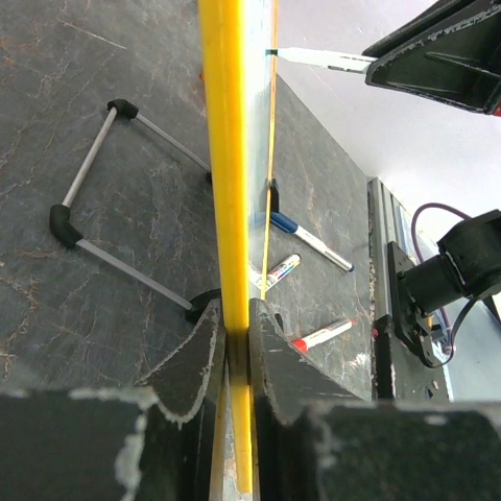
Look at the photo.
Suppose a half-photo thumbnail must include the white marker seen at 331,331. Which half, left or right, should it show? -> right
Adding atmospheric haze in post, where far objects fade toward gray, which of the yellow strip seen at 223,70 or the white marker seen at 331,331 would keep more of its original color? -> the yellow strip
Suppose someone stood far beyond both objects, looking straight back toward the camera. Which would be nearer to them, the yellow strip seen at 223,70 or the white marker seen at 331,331? -> the white marker
Facing the lens head-on, would the white marker seen at 331,331 be off to your right or left? -> left
Working up from the photo's lower edge, would the yellow strip seen at 223,70 be met sooner than the white marker seen at 331,331? -> no
